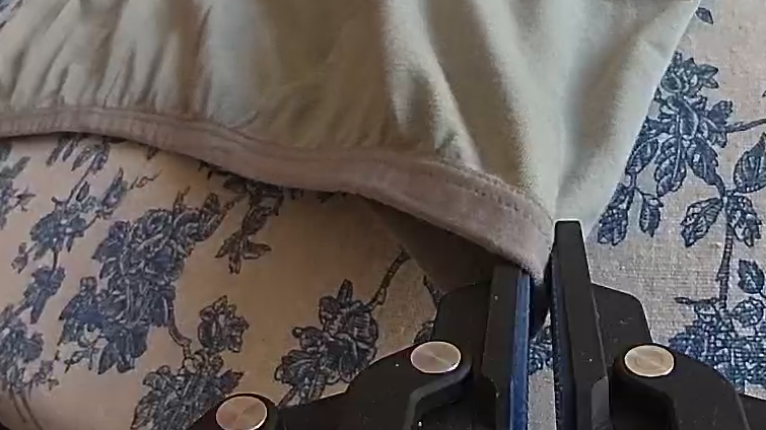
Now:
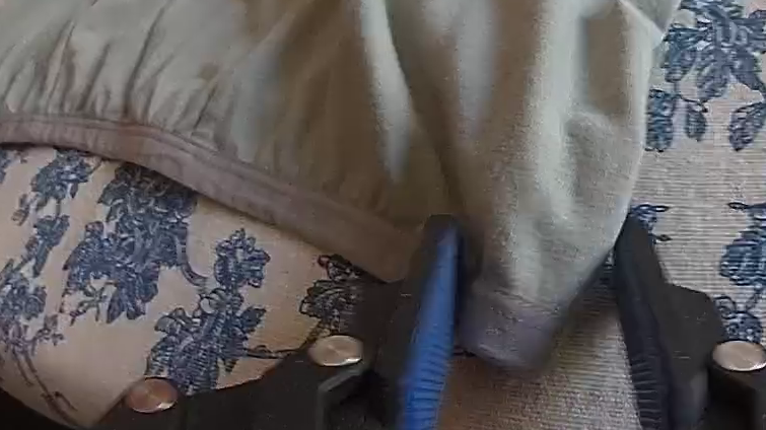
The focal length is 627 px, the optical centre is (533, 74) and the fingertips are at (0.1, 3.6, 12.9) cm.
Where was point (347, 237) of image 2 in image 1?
[321, 313]
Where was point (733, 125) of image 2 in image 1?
[686, 220]
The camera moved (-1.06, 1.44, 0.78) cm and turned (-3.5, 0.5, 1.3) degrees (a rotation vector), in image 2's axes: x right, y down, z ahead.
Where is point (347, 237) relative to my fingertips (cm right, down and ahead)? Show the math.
In image 1: (321, 313)
Lens distortion: too large to triangulate
Depth by eye: about 14.4 cm
Right of the camera: about -4.5 cm
Down from the camera: about 4.0 cm
From the fingertips = (right, down, depth) - fingertips = (-4.5, 4.0, 14.4) - (0.1, 3.6, 12.9) = (-4.6, 0.4, 1.5) cm
Between the fingers? maybe
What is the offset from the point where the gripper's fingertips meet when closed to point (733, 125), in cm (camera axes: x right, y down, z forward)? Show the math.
In image 1: (686, 220)
Lens distortion: small
Without the rotation = (686, 220) rotated by (3.5, -0.5, -1.3) degrees = (681, 177)
Disparity in x = 681 - 733 = -52 px
Pixels from centre = 681 - 533 = 148 px
Depth = (focal length * move right - pixels from centre * move ahead) / disparity = (627 * (-1.06) - 148 * 0.78) / (-52) = (-664.62 - 115.44) / (-52) = -780.06 / (-52) = 15.0 cm
Right of the camera: about 5.0 cm
Down from the camera: about 1.3 cm
From the fingertips = (right, down, depth) - fingertips = (5.0, 1.3, 15.0) - (0.1, 3.6, 12.9) = (4.9, -2.3, 2.1) cm
Between the fingers? no
